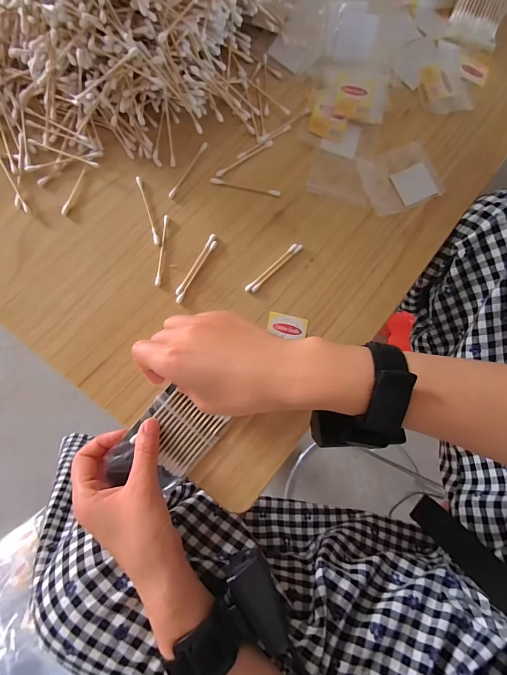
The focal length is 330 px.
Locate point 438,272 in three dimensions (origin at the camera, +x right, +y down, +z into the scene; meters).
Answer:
(0.217, -0.076, 0.392)

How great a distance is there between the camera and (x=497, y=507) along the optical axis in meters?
0.328

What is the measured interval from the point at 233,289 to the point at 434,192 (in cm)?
24.7

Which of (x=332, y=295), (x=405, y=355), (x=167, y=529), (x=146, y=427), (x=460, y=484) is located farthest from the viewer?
(x=460, y=484)

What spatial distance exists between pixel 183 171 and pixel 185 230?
63 mm

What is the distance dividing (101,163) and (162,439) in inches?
10.58

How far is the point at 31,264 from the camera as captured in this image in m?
0.304

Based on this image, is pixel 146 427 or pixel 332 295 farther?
pixel 332 295

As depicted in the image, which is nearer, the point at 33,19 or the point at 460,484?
the point at 33,19

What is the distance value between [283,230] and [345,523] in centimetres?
33.2

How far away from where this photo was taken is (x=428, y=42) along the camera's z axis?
0.388m

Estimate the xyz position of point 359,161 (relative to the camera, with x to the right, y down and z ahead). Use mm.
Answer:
(114, -190, 361)

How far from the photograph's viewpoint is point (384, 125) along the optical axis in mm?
370

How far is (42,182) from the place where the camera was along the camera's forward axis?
31.6cm

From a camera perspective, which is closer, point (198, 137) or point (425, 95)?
point (198, 137)

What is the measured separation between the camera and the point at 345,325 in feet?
1.104

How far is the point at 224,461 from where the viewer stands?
30.6 centimetres

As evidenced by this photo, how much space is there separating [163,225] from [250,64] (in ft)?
0.678

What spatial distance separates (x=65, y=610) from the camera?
0.882ft

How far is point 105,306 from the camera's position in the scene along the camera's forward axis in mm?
310

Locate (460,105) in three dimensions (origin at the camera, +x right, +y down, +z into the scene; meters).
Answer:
(0.237, -0.266, 0.383)

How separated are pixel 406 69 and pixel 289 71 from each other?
0.136 metres

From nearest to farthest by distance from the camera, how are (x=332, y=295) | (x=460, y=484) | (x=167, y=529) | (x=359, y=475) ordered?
(x=167, y=529)
(x=332, y=295)
(x=460, y=484)
(x=359, y=475)
